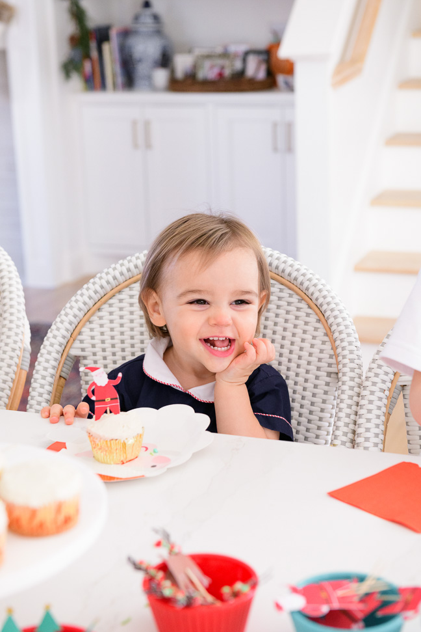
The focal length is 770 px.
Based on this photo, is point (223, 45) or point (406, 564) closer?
point (406, 564)

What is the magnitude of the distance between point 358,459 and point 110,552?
1.19 feet

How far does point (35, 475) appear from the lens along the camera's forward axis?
0.68 metres

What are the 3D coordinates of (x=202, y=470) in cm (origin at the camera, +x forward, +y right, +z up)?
(97, -1, -19)

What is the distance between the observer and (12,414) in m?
1.18

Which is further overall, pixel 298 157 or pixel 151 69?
pixel 151 69

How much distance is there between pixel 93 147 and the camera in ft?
14.8

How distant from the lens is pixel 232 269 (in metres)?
1.28

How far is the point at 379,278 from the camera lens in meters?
3.02

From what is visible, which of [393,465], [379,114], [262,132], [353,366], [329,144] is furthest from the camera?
[262,132]

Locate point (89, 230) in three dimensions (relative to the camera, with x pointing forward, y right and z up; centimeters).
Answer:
(470, -74, 52)

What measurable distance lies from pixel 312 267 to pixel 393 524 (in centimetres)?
200

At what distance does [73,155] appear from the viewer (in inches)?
180

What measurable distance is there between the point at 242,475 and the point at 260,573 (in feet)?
0.69

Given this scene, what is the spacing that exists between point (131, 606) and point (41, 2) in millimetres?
4059

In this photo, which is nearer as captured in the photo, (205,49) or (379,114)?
(379,114)

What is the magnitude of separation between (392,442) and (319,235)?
0.76m

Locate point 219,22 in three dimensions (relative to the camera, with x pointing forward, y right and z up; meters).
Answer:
(4.60, 0.06, 1.75)

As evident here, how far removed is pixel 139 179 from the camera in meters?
4.49

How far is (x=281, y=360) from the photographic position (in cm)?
141

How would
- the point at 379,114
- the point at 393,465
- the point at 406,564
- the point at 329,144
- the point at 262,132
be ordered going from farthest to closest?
the point at 262,132 → the point at 379,114 → the point at 329,144 → the point at 393,465 → the point at 406,564

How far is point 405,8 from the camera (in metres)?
3.52

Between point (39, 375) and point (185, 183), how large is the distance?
10.3 ft
